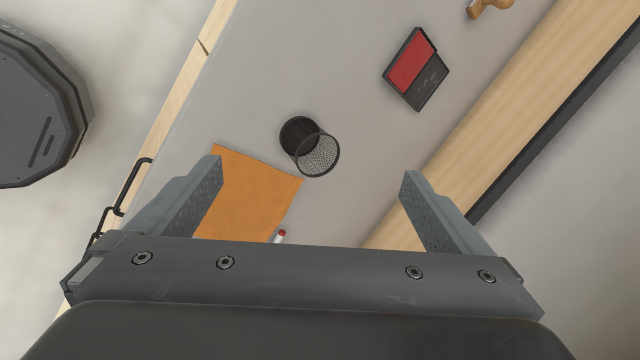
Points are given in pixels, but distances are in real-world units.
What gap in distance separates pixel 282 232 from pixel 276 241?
27 mm

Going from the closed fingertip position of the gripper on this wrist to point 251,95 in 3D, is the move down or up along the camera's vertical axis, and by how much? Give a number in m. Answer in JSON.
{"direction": "up", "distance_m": 0.141}

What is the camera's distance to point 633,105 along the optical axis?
1.660 feet

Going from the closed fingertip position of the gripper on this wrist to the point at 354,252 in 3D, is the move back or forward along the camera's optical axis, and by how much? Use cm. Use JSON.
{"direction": "back", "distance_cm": 8.8}

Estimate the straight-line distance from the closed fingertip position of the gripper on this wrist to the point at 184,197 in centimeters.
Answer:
7.5

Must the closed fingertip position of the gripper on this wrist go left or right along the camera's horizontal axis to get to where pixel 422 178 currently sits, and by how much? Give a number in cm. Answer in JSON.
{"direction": "right", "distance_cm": 6.3}

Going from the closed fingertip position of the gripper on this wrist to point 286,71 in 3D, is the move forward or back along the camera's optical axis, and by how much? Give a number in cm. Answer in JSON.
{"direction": "forward", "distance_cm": 28.6}

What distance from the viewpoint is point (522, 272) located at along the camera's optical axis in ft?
1.77

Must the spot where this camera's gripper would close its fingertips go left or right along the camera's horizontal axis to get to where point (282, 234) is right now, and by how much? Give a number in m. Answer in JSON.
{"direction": "left", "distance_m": 0.083}

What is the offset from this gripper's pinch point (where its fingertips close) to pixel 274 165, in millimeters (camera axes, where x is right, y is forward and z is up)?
(-88, 367, 27)

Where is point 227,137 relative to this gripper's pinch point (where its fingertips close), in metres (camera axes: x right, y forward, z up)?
(-0.160, 0.300, 0.073)

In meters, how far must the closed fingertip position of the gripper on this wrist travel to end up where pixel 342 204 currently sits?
0.51

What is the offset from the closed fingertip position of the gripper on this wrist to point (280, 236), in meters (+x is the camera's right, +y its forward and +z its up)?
(-0.088, 0.447, -0.133)

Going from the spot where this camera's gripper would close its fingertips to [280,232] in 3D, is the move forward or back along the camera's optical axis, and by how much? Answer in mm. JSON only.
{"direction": "forward", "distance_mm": 445}

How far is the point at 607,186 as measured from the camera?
0.49 meters

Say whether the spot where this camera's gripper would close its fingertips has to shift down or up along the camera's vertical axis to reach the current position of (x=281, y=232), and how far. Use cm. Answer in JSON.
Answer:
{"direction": "down", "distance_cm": 12.4}

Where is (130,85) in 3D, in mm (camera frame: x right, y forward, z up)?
(-779, 1082, 389)

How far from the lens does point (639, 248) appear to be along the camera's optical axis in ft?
1.44
